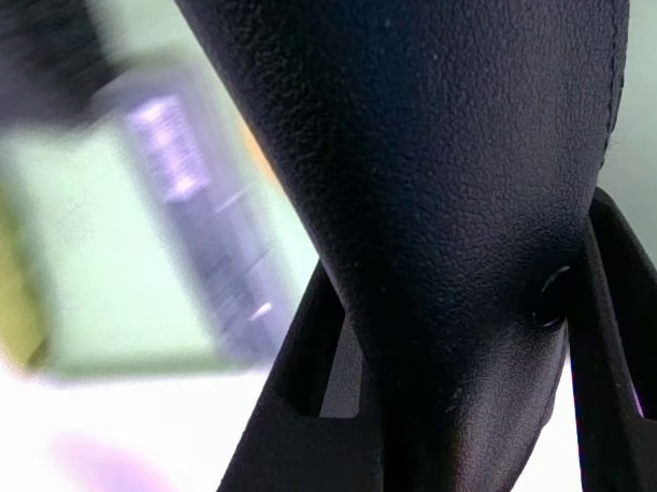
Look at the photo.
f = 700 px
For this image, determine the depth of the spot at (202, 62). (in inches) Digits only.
9.4
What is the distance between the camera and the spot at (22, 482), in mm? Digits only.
505
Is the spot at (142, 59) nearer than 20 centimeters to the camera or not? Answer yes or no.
no
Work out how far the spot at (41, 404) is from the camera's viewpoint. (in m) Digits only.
0.435
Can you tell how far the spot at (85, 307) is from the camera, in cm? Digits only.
35.6
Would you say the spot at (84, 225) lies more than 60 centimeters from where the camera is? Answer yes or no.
no
